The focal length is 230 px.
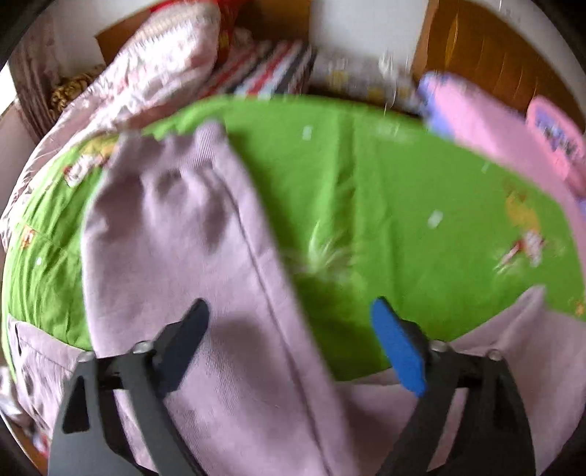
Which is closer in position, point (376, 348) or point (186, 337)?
point (186, 337)

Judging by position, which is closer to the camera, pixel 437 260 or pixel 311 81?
pixel 437 260

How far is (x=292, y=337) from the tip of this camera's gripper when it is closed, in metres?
0.022

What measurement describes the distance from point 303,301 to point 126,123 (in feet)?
2.075

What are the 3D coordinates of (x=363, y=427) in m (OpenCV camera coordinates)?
(0.042, 0.110, 0.095)

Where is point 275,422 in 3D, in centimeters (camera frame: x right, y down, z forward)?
(-0.9, 10.2, 9.7)

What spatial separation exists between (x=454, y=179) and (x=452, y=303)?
6.00 inches

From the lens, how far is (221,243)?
0.151m

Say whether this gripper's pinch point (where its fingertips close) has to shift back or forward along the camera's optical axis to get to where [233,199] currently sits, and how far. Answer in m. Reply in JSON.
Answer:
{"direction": "forward", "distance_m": 0.039}

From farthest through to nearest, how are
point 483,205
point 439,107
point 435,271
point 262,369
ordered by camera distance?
point 439,107 → point 483,205 → point 435,271 → point 262,369

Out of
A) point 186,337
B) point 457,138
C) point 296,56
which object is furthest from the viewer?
point 296,56

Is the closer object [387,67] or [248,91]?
[248,91]

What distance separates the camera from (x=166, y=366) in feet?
0.210

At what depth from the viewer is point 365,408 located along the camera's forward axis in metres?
0.100

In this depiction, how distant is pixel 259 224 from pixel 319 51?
122.8 cm

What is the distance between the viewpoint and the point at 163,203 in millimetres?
166

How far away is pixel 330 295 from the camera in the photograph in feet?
0.488

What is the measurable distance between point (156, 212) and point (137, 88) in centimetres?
74.0

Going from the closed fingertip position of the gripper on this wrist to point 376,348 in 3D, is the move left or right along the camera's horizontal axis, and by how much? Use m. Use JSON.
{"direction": "right", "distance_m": 0.057}

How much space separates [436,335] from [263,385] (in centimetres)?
12.8

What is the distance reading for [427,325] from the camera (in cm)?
13.8

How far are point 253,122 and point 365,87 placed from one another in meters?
0.807

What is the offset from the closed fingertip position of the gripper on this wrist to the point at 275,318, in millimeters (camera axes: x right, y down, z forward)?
(-9, 10, -5)

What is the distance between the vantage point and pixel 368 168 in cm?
20.6

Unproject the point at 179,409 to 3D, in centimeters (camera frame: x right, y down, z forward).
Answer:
(-6.8, 10.3, 9.8)

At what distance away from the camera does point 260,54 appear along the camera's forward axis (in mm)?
780

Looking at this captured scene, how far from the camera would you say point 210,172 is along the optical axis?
0.590ft
